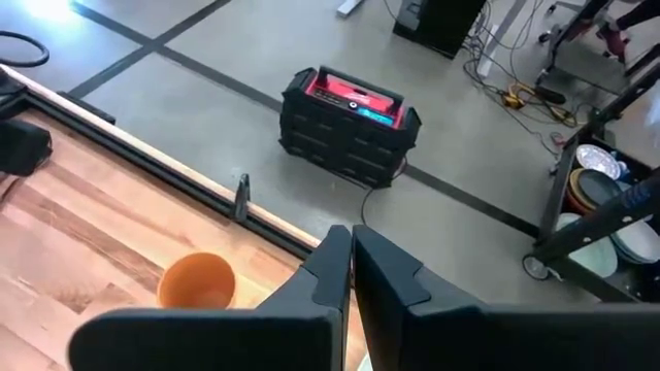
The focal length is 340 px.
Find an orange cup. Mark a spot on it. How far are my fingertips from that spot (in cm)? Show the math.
Where the fingertips would meet: at (360, 240), depth ~ 10.9 cm
Orange cup: at (198, 281), depth ~ 39.0 cm
Forward = object depth - fingertip depth = 39.0 - 10.9 = 28.1 cm
Right of the fingertips ~ -16.1 cm
Down from the fingertips ~ 9.7 cm
Distance = sqrt(forward**2 + right**2 + down**2) = sqrt(28.1**2 + (-16.1)**2 + 9.7**2) = 33.8 cm
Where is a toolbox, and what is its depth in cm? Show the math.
Location: (349, 127)
Edge pixels: (284, 100), (408, 150)
Span in pixels = sqrt((408 - 284)**2 + (150 - 100)**2) = 134 px
Real span ~ 51.6 cm
Distance = focal length * real span / span in pixels = 340 * 51.6 / 134 = 130.9 cm
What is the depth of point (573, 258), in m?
1.24
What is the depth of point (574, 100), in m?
2.19
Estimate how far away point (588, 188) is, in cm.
141.5
